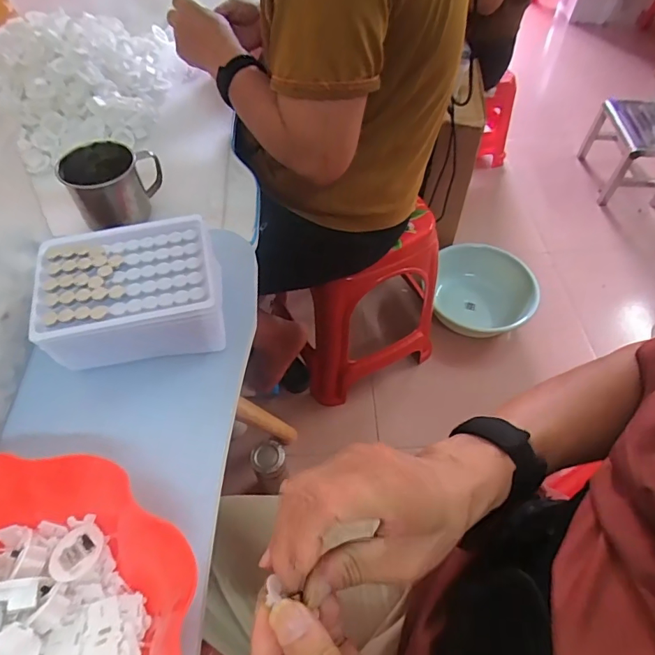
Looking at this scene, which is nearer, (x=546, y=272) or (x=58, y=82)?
(x=58, y=82)

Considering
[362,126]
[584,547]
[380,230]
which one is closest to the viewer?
[584,547]

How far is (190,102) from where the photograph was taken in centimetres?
73.4

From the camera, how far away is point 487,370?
1347 millimetres

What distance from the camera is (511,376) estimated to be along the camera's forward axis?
1.353 meters

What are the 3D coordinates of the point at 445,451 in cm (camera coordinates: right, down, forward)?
(8.2, 8.7, 32.4)

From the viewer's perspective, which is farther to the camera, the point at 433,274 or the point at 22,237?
the point at 433,274

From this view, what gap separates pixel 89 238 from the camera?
14.75 inches

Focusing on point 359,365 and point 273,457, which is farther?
point 359,365

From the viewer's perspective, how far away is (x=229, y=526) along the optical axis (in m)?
0.466

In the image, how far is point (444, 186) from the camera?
1.283m

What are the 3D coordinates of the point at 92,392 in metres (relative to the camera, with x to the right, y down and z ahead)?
(-0.194, 0.053, 0.383)

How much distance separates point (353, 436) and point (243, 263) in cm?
75.7

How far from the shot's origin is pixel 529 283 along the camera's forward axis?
4.124 ft

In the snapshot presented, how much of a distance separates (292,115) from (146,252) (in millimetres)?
259

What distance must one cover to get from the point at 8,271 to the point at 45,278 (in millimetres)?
70

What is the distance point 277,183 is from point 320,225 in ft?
0.299

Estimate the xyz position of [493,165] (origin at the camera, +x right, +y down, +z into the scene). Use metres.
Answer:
(0.650, -0.636, 1.816)

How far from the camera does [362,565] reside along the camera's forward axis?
25.6 cm

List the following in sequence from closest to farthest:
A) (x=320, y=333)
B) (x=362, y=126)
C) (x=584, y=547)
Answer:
(x=584, y=547) < (x=362, y=126) < (x=320, y=333)

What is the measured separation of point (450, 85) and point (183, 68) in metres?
0.419

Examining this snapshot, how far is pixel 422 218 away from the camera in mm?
913

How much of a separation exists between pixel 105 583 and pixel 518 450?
282 millimetres
